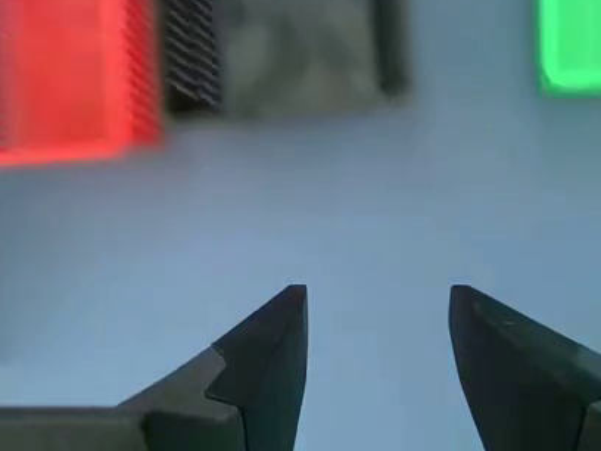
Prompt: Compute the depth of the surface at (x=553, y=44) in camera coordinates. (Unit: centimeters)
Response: 19.2 cm

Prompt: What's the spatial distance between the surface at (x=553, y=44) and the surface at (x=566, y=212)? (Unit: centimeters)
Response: 8.6 cm

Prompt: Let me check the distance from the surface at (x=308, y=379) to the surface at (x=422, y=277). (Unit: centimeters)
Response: 8.1 cm

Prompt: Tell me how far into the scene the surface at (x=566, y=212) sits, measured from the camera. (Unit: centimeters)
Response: 23.3 cm

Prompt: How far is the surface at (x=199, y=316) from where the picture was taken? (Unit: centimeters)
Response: 26.6 cm

